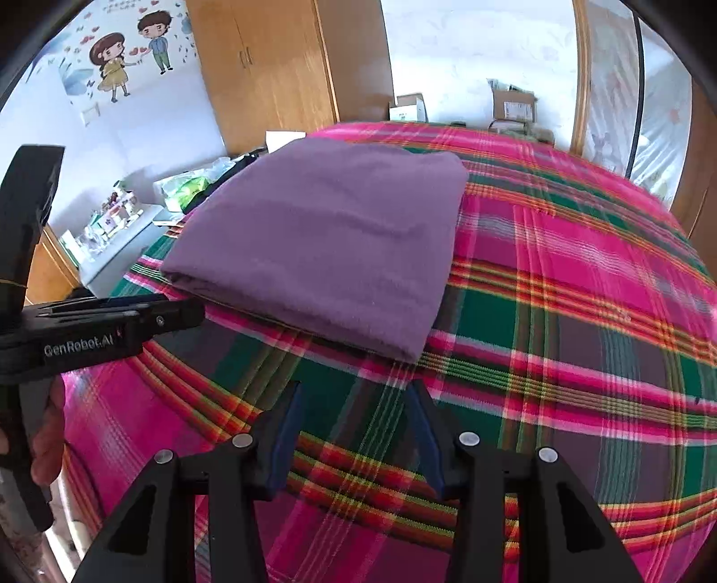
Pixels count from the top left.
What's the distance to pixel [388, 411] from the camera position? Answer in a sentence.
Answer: Relative to the camera, pixel [388, 411] sits at a depth of 135 mm.
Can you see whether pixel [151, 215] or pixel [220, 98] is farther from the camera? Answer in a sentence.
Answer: Between pixel [220, 98] and pixel [151, 215], the one that lies farther from the camera is pixel [220, 98].
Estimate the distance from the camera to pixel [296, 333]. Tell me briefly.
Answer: By my estimate, pixel [296, 333] is 170 mm from the camera.
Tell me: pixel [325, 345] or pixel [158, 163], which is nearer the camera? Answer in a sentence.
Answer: Between pixel [325, 345] and pixel [158, 163], the one more in the foreground is pixel [325, 345].
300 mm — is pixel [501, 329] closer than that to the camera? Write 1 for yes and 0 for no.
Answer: 1
